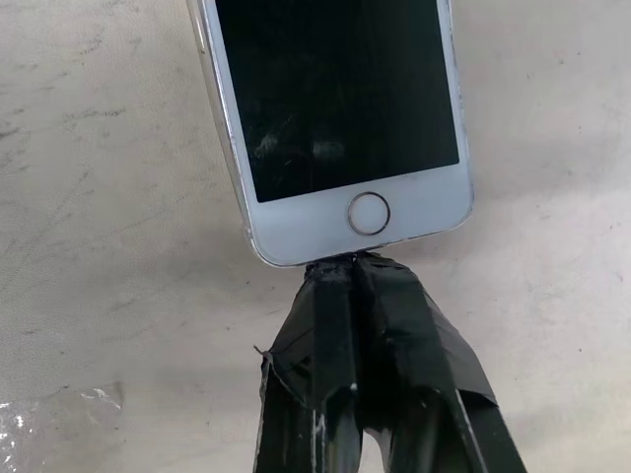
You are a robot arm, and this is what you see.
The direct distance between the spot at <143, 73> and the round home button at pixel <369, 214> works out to 6.2 cm.
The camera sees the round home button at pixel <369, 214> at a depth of 8.9 cm.
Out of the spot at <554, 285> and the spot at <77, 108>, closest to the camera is the spot at <77, 108>.
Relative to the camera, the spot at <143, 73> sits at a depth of 9.1 cm.
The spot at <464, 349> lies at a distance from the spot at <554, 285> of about 8.0 cm.
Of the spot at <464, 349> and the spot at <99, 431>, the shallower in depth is the spot at <464, 349>.
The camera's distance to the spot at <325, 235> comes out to 8.8 cm.
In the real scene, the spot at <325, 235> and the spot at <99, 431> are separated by 8.1 cm, point to point.
